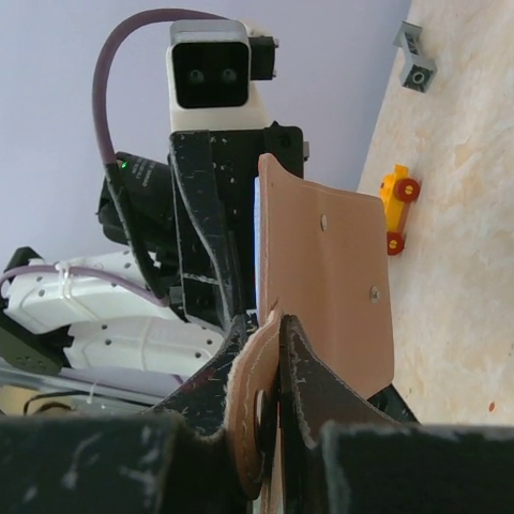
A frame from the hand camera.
the small yellow toy car separation from fingertips ... 417 mm
